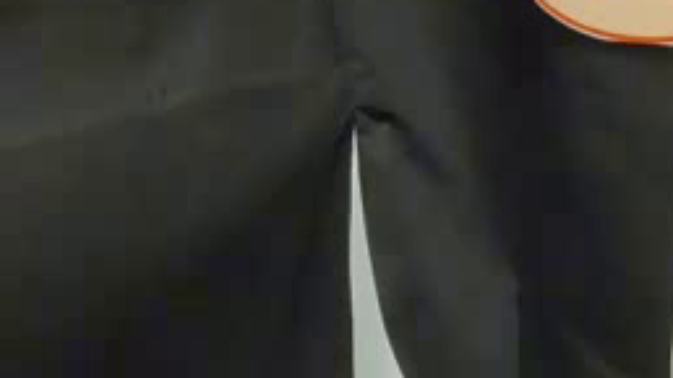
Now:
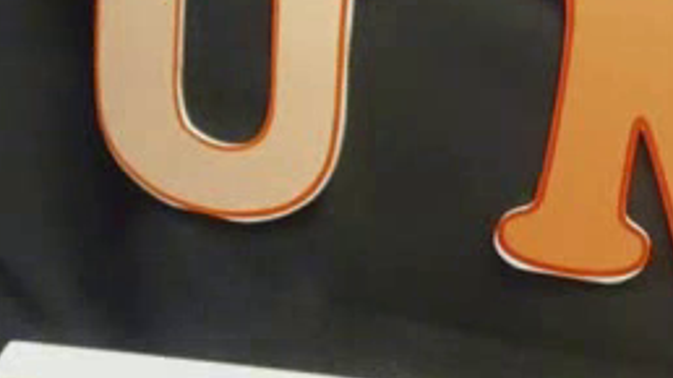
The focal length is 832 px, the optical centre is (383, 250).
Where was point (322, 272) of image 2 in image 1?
out of view
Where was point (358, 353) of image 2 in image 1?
out of view
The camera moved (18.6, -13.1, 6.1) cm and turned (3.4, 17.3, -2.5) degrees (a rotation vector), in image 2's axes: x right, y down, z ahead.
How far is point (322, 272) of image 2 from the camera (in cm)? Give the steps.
Match in image 1: out of view, so can't triangulate
Estimated depth: about 71.0 cm
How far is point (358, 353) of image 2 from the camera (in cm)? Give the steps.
Match in image 1: out of view, so can't triangulate
Estimated depth: about 71.3 cm
